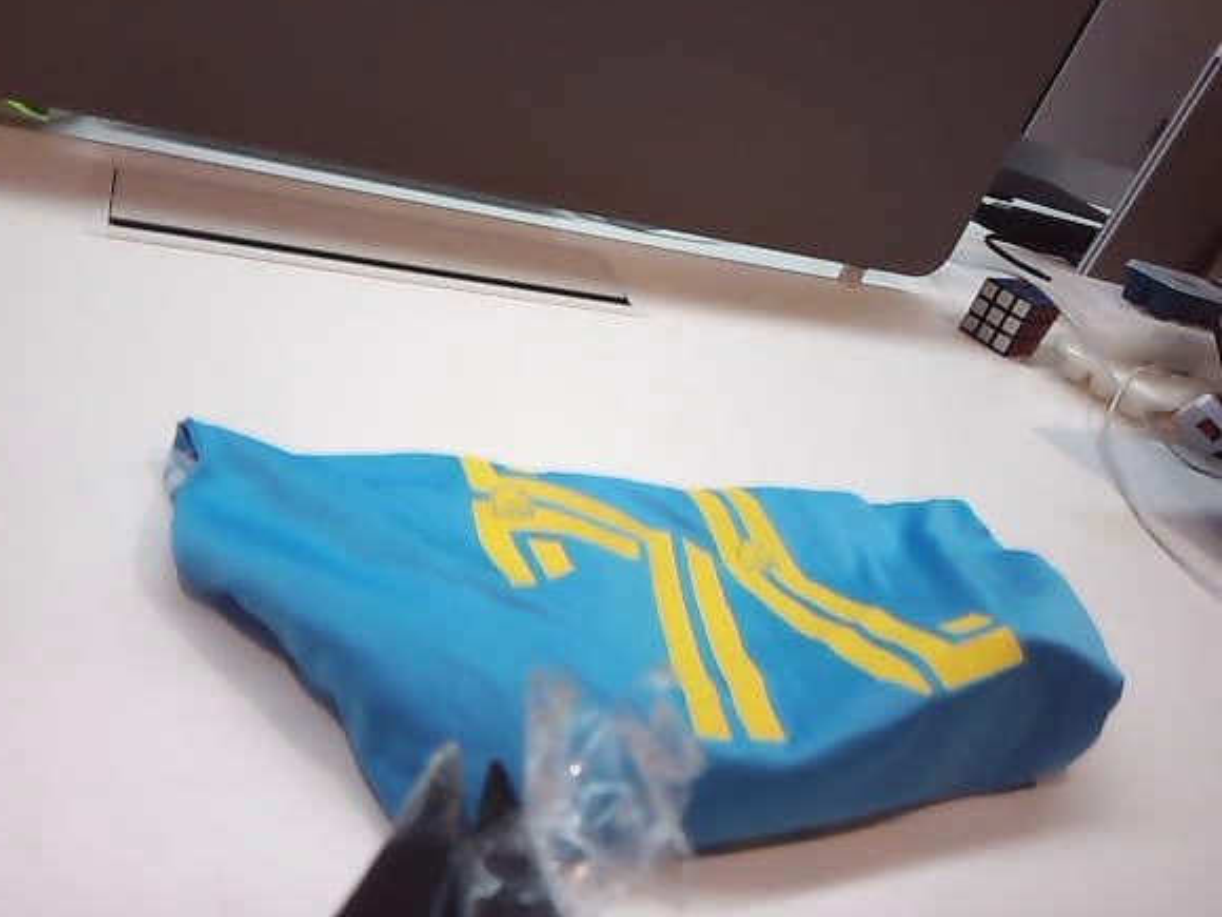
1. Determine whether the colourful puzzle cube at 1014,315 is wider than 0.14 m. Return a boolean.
false
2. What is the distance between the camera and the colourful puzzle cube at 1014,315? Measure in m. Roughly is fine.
0.95
